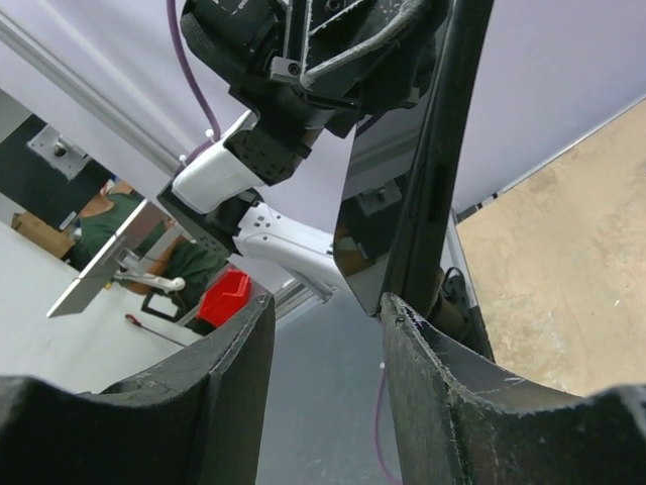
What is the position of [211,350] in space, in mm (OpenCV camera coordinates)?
(-24, 23, 94)

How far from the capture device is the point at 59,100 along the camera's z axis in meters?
0.901

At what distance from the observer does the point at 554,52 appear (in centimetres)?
62.4

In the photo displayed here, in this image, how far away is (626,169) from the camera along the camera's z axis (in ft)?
1.778

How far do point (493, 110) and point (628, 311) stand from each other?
1.233 feet

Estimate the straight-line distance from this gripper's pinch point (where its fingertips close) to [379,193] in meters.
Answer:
0.060

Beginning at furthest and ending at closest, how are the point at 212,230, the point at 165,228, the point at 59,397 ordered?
the point at 165,228 > the point at 212,230 > the point at 59,397

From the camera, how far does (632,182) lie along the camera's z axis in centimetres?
52.3

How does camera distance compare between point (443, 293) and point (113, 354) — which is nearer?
point (443, 293)

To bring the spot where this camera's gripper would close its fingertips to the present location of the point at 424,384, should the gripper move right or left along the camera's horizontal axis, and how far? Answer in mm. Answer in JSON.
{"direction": "right", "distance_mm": 18}

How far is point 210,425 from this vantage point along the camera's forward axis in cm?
7.3

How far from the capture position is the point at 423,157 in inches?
5.51

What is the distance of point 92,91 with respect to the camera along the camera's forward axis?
2.292 feet

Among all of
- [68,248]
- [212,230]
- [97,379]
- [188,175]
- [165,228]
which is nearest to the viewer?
[188,175]

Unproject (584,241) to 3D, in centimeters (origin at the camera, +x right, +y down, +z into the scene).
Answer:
(31.6, -0.1, 52.0)

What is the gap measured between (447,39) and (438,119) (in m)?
0.024

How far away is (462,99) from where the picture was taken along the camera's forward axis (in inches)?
5.31

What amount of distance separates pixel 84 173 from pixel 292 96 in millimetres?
1000

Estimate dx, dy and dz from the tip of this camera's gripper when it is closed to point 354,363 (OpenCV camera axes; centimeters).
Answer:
(5.0, 16.4, 54.7)

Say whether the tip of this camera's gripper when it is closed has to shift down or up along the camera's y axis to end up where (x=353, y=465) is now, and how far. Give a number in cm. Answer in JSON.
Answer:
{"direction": "down", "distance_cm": 25.8}

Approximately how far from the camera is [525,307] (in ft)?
1.720

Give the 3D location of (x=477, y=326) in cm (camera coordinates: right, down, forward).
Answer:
(19.9, 10.8, 55.8)

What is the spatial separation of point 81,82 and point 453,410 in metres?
0.792

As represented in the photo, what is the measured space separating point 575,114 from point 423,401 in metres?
0.734

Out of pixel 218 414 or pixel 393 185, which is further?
pixel 393 185

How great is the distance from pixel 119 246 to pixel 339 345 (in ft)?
2.352

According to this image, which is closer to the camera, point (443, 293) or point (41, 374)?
point (443, 293)
